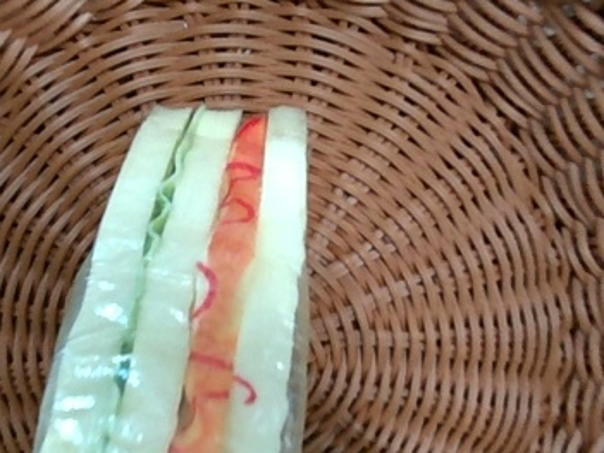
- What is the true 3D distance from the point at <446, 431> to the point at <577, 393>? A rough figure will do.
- 44 millimeters
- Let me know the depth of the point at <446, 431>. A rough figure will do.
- 224 millimeters
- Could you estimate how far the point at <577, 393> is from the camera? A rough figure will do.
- 225 millimeters
